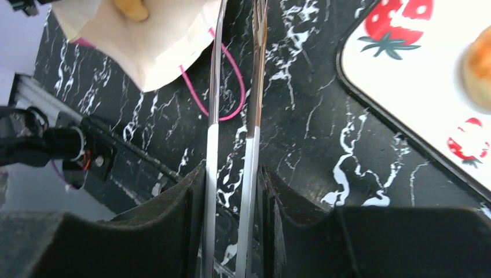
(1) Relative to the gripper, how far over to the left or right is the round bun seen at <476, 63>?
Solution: Compared with the fingertips, the round bun seen at <476, 63> sits off to the side by 201 mm right.
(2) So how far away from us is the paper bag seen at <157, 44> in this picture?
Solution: The depth at the paper bag is 360 mm.
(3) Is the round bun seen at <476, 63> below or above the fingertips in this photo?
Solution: The round bun seen at <476, 63> appears above the fingertips in the photo.
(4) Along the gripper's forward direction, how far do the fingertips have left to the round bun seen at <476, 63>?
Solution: Depth-wise, along the approach, the round bun seen at <476, 63> lies in front of the fingers by 96 mm.
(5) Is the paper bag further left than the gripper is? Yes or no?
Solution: Yes
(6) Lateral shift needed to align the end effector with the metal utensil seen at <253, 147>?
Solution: The lateral move that lines the hand up with the metal utensil seen at <253, 147> is 12 mm right.
